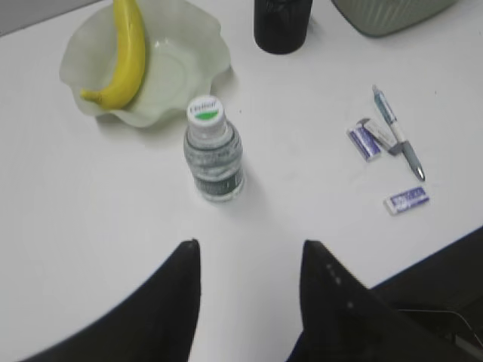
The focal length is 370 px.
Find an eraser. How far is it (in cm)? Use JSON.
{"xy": [413, 197], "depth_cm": 43.8}
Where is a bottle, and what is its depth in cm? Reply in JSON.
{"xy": [213, 150], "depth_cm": 33.8}
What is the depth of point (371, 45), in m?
0.54
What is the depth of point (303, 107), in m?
0.50
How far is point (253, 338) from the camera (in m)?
0.39
